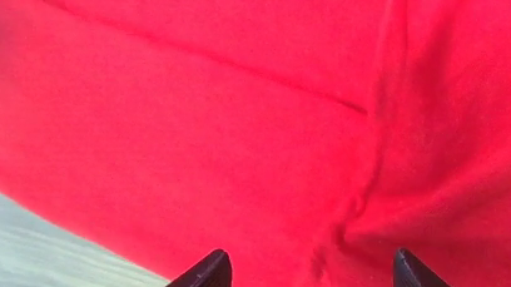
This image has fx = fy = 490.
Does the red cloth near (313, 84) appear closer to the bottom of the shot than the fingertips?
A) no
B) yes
A

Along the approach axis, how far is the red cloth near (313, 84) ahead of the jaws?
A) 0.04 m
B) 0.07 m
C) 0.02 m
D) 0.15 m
B

